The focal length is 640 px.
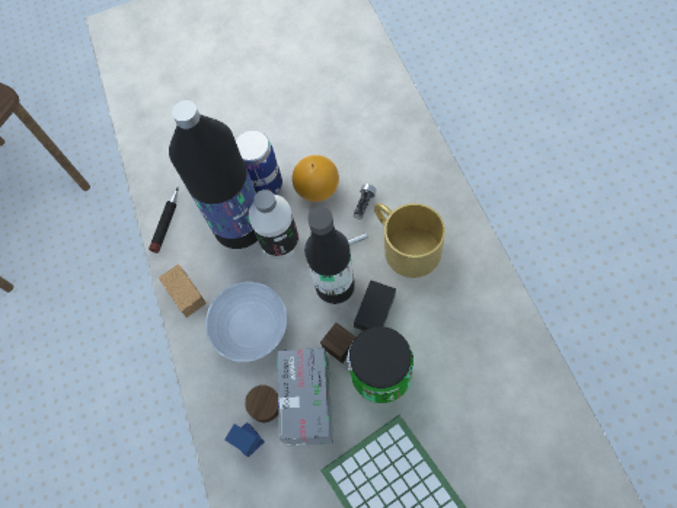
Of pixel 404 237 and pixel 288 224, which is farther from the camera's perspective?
pixel 404 237

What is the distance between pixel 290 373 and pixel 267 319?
0.125m

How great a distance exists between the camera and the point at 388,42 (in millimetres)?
1158

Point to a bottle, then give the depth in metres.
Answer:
(213, 173), 0.809 metres

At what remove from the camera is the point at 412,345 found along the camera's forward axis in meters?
0.938

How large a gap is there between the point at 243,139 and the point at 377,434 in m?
0.466

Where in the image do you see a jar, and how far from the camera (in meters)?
(380, 364), 0.829 meters

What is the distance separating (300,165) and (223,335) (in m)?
0.286

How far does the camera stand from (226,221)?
928 millimetres

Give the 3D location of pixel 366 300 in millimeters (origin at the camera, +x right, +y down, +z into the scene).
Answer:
(38, 67, 947)

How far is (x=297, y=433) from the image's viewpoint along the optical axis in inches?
32.77

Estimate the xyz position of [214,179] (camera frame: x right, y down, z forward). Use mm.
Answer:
(-161, -96, 821)

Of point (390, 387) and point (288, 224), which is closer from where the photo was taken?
point (390, 387)

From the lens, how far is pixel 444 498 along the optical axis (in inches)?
33.08

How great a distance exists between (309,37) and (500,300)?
59.2 centimetres

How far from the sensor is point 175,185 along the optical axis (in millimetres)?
1074

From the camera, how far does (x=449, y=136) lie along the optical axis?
1.934 meters

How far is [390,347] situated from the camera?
837 mm
